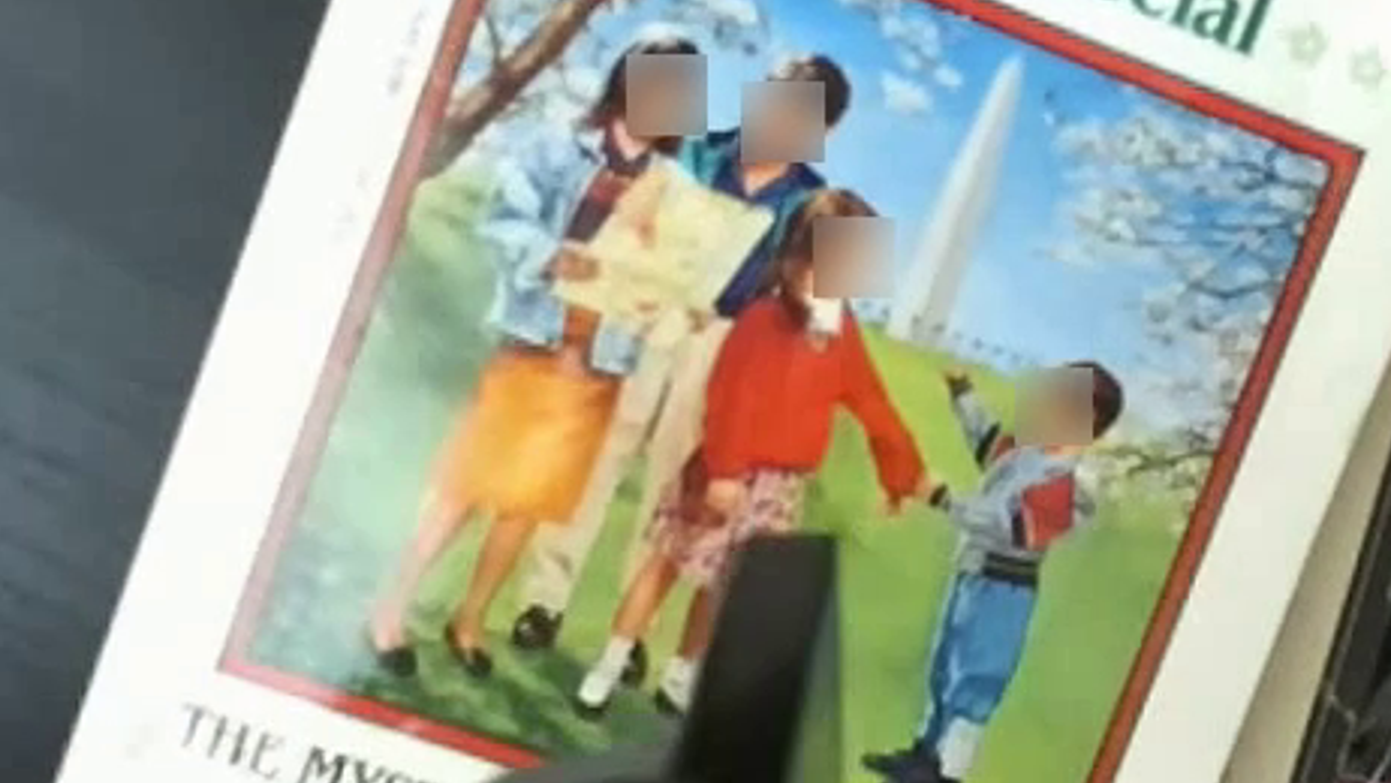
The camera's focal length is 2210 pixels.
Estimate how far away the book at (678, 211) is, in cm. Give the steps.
Physical size ≈ 13.8 cm
Edges: (303, 79), (1351, 448)
Size in the image = √((1351 - 303)² + (448 - 79)²) = 1111 px
Distance from the camera = focal length × physical size / size in the image = 2210 × 13.8 / 1111 = 27.5 cm
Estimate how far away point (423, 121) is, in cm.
25.8
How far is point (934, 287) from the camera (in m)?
0.273
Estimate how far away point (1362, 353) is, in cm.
28.9
